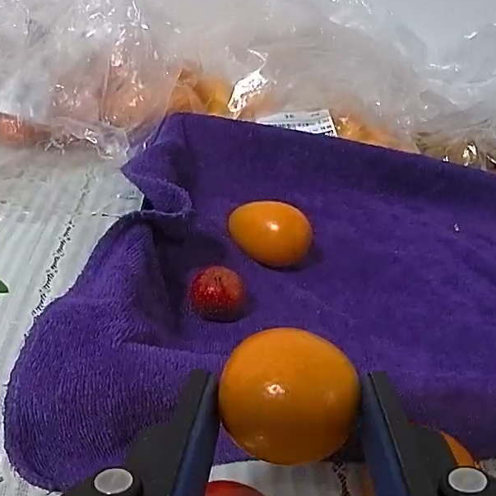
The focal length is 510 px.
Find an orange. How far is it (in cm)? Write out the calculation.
Pixel: (289, 393)
Opposite edges: (221, 375), (353, 419)
Span in pixels = sqrt((353 - 221)**2 + (419 - 375)**2) = 139 px
True span ~ 3.1 cm
Distance from the camera = focal length * true span / span in pixels = 510 * 3.1 / 139 = 11.4 cm
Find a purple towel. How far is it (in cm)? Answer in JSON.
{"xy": [420, 261], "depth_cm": 29.1}
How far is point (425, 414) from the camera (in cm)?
16.8
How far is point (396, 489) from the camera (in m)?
0.075
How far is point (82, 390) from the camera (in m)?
0.139
